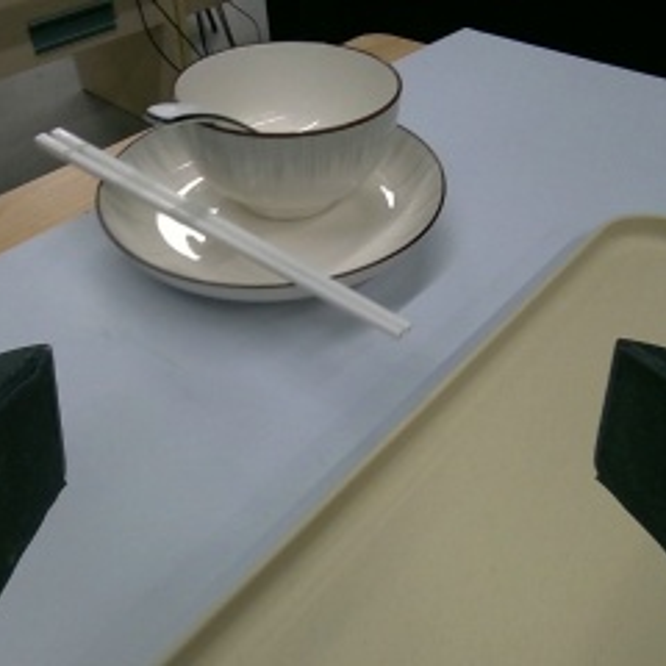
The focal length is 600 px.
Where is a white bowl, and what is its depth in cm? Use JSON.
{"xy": [309, 90], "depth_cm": 34.0}
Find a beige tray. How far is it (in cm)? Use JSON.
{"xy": [473, 559], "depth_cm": 19.5}
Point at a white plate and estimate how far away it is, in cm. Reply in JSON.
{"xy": [351, 242], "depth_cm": 31.0}
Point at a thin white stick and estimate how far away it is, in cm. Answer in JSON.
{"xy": [87, 156], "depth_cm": 31.1}
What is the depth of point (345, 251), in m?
0.307
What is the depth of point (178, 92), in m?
0.298
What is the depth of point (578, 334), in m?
0.263
